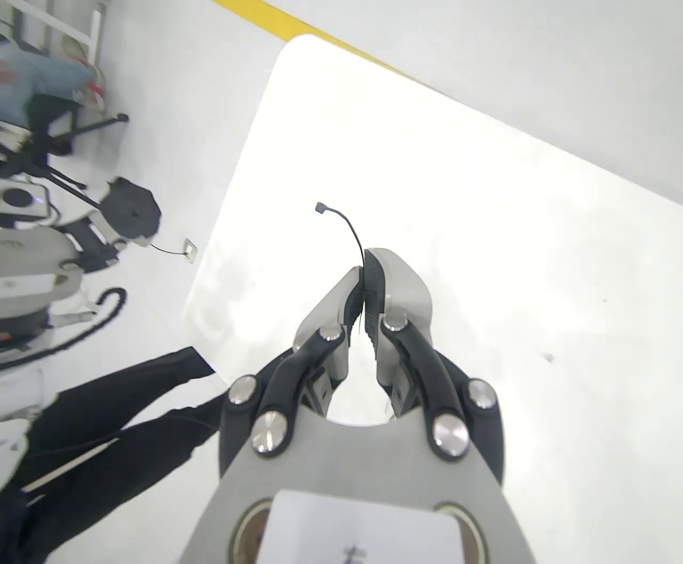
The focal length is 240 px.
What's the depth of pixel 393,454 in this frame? The depth is 2 inches.
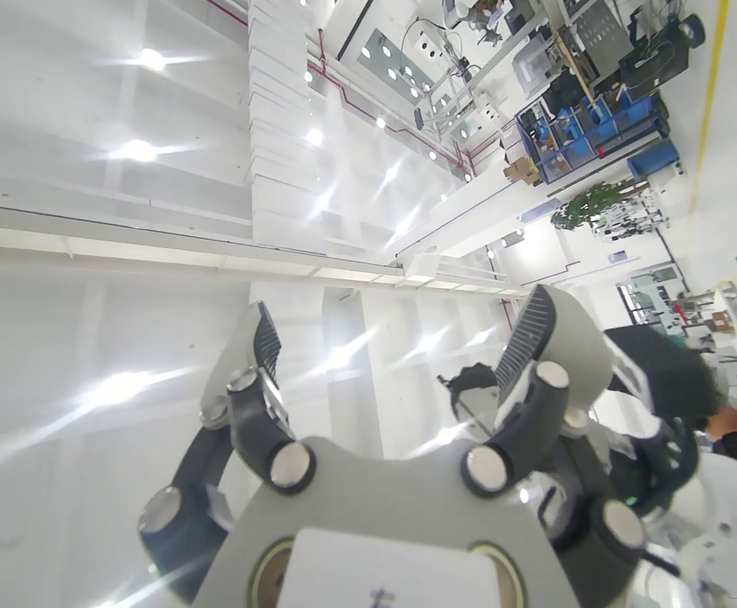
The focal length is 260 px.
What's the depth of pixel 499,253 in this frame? The depth is 354 inches.
